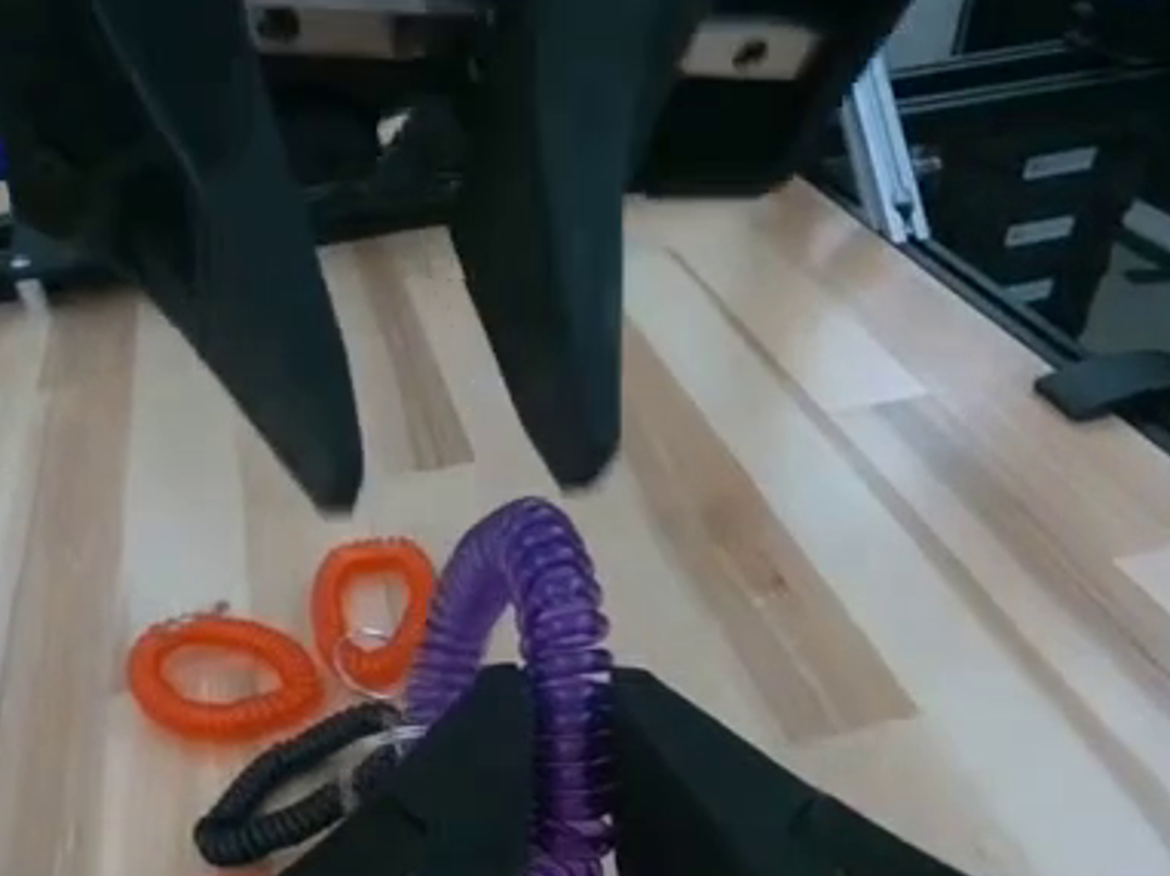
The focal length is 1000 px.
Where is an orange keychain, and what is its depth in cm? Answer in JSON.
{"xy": [234, 721], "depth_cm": 28.8}
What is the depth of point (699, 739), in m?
0.09
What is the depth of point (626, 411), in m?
0.40
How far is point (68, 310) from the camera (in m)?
0.51
